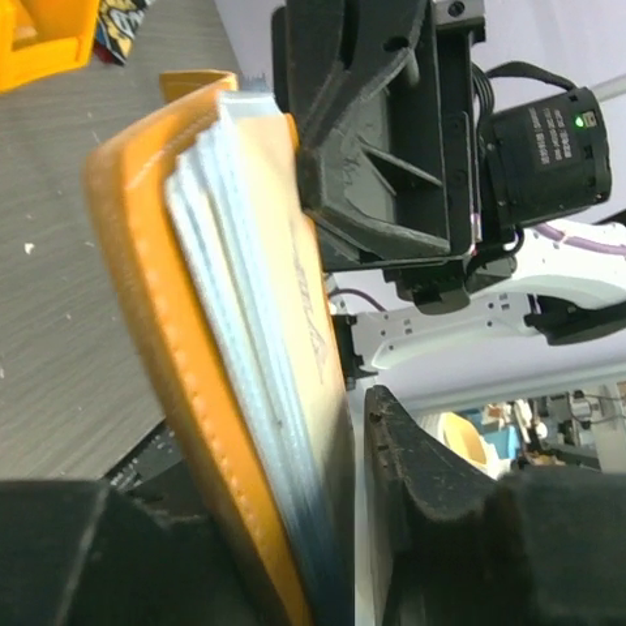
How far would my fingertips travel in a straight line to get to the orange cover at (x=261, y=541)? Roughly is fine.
About 8 centimeters.
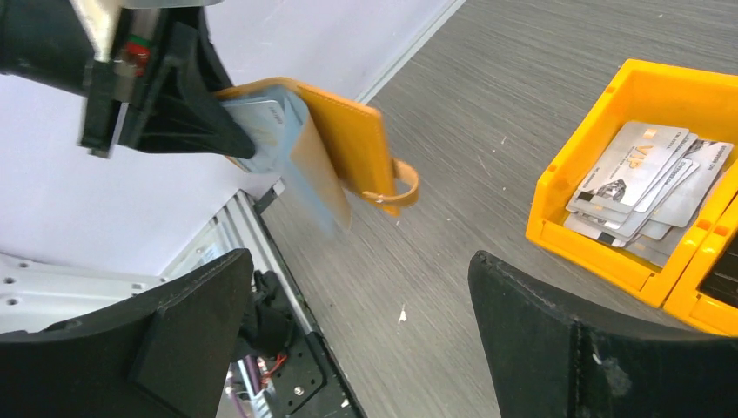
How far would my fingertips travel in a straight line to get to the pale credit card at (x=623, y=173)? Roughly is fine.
About 31 centimeters.
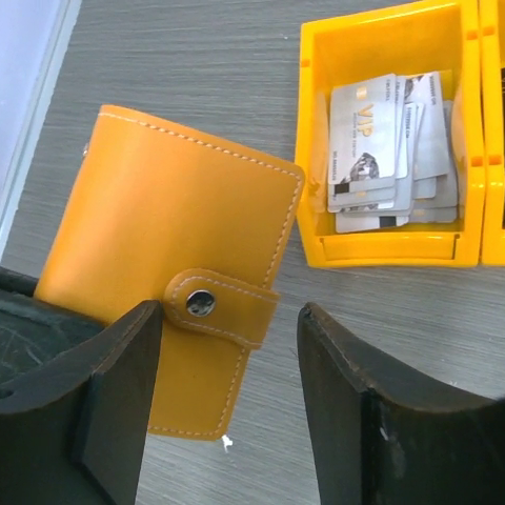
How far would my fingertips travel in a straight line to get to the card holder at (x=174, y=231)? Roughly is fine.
About 3 centimeters.
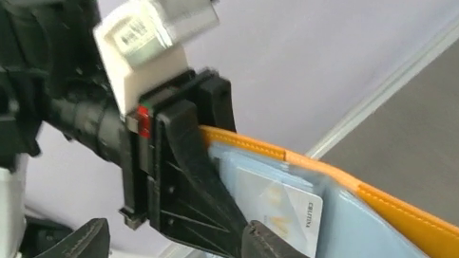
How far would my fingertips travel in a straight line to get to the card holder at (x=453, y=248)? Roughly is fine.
About 12 centimeters.
